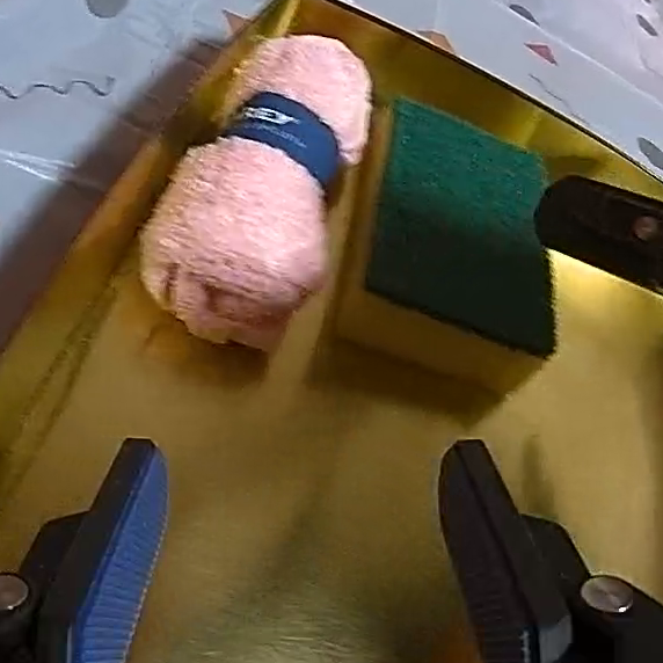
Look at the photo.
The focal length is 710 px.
1. The pink towel roll width?
(a) 1.0 cm
(b) 4.6 cm
(c) 2.1 cm
(d) 9.9 cm
(b) 4.6 cm
2. What is the depth value of the pink towel roll?
(a) 19.9 cm
(b) 10.6 cm
(a) 19.9 cm
3. Taking depth into account, what's the distance between the pink towel roll at column 231, row 254 and the green-topped yellow sponge at column 443, row 264?
(a) 12.2 cm
(b) 7.1 cm
(b) 7.1 cm
